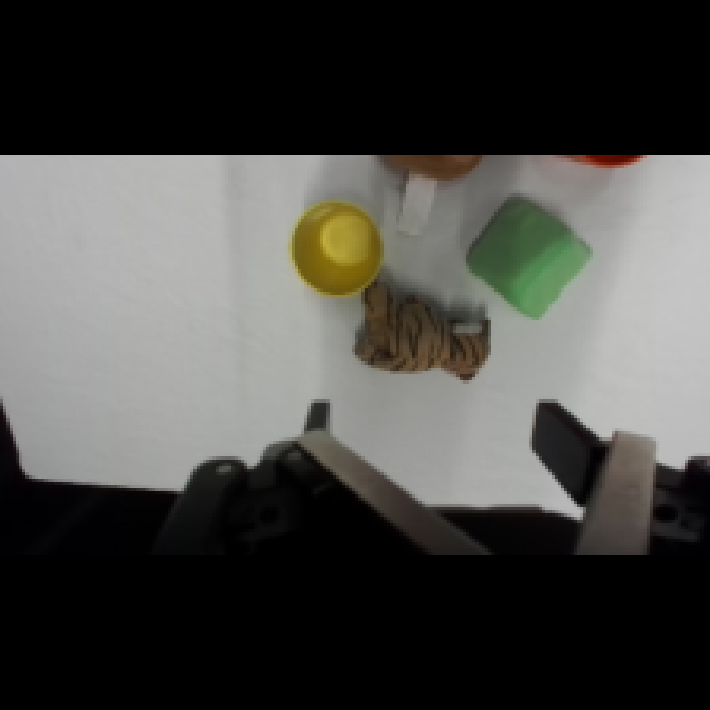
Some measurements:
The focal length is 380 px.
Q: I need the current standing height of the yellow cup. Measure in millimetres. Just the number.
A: 64
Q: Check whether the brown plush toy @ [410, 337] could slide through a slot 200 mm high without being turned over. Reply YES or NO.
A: YES
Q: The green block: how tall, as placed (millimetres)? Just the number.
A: 47
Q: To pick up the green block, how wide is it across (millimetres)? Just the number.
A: 97
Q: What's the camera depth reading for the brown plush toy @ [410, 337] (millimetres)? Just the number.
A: 351
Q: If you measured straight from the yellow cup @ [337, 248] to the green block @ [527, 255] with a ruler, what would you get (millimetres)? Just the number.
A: 180
